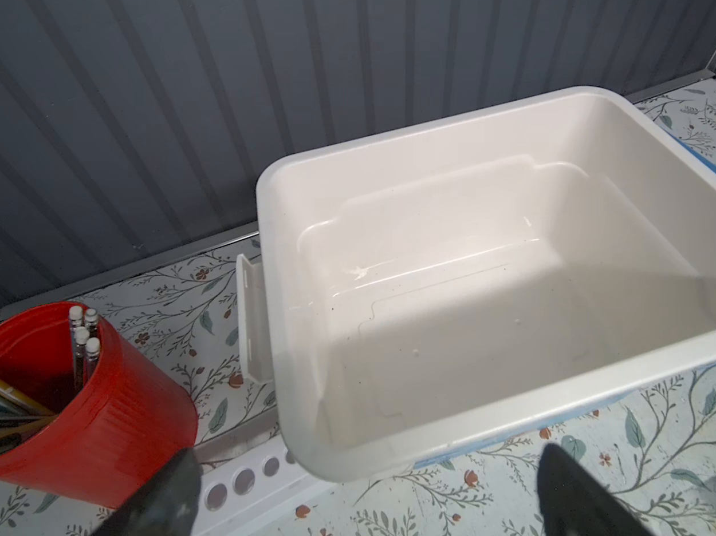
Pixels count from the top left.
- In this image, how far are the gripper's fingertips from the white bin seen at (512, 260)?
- The white bin lies roughly 39.5 centimeters from the fingertips.
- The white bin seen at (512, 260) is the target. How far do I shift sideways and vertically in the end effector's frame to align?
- The alignment correction needed for the white bin seen at (512, 260) in the gripper's own frame is 17.5 centimeters right and 12.5 centimeters down.
